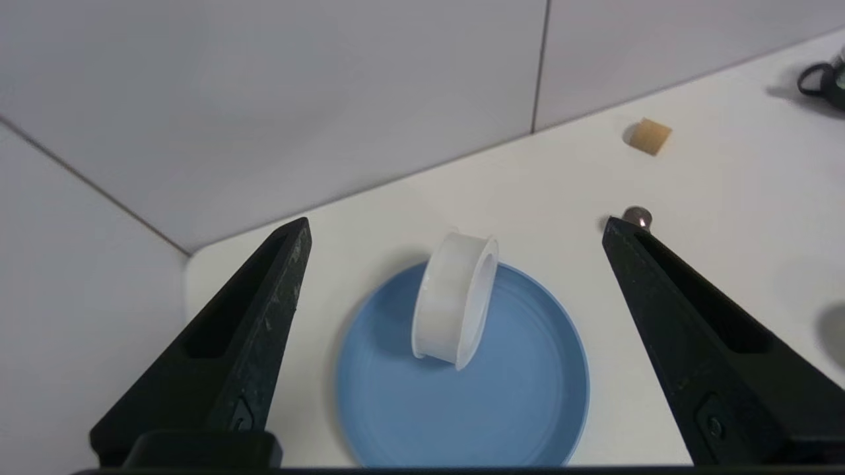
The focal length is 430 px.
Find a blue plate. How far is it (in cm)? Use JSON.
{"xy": [494, 414], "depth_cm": 33.8}
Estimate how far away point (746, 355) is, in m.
0.075
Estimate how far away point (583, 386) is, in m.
0.319
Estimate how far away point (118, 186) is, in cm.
35.4
